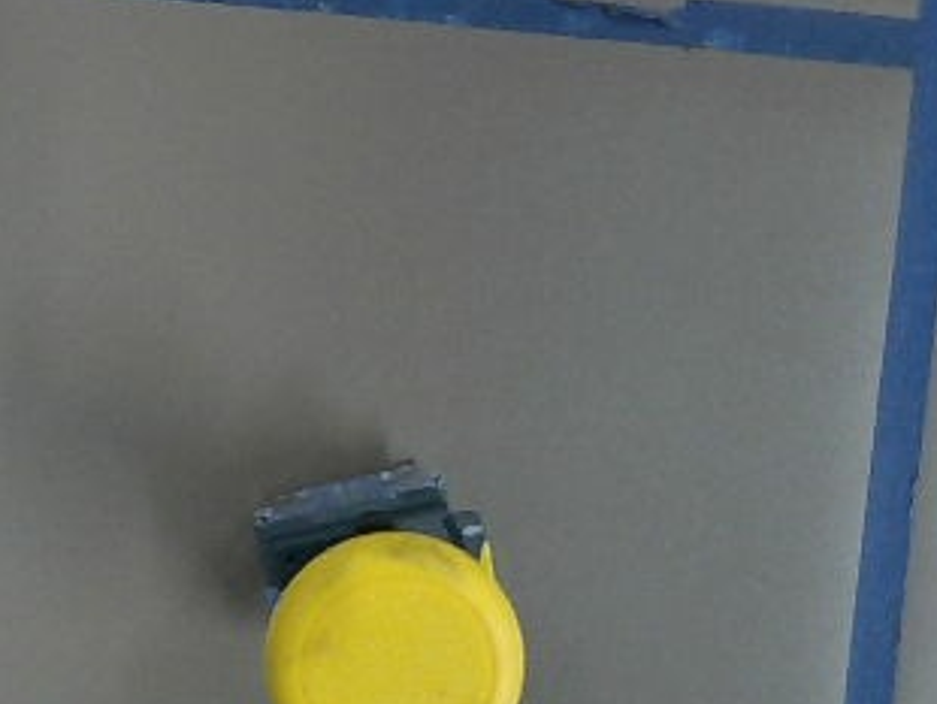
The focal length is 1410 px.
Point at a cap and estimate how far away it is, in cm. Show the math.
Pixel: (394, 657)
Edge pixels: (267, 661), (521, 661)
Apparent size = 521 − 267 = 254 px
True size ≈ 3.8 cm
Depth = focal length × true size ÷ apparent size = 1410 × 3.8 ÷ 254 = 21.1 cm
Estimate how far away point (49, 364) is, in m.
0.279
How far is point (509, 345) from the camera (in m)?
0.280
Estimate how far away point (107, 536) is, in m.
0.282
